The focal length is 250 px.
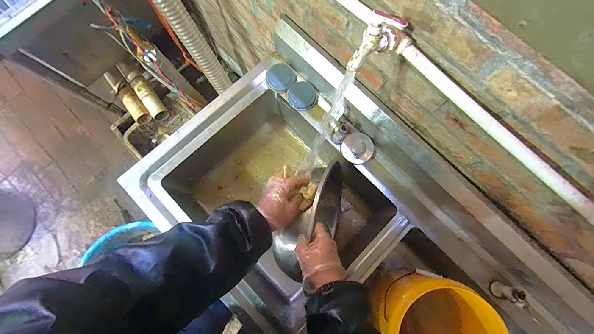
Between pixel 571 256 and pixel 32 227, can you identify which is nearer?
pixel 571 256

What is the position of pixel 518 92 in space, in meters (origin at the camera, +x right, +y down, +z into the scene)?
(0.318, -0.107, 0.359)

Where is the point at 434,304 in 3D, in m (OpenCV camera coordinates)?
(0.408, 0.408, 0.743)

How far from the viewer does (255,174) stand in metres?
0.88

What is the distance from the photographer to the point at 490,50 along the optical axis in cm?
34.8

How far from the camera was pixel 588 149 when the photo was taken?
341mm

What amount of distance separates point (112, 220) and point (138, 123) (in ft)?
2.05

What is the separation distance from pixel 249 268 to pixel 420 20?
0.50 metres

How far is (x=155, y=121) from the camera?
1.36m

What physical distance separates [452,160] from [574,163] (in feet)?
0.65

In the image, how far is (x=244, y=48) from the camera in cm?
106.4

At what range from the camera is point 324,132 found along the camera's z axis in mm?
710

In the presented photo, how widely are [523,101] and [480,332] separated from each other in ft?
2.02

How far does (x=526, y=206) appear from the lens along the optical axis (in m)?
0.51

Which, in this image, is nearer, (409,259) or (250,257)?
(250,257)

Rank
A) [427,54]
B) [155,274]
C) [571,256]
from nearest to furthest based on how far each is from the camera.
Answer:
1. [155,274]
2. [427,54]
3. [571,256]

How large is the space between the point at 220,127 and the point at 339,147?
339mm

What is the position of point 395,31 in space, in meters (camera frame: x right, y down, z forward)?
(0.159, -0.218, 0.402)

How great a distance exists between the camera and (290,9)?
616mm

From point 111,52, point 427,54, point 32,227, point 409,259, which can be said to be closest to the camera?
point 427,54

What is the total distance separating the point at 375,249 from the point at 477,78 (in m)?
0.43

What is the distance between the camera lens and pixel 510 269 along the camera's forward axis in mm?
613

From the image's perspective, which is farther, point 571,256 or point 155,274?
point 571,256
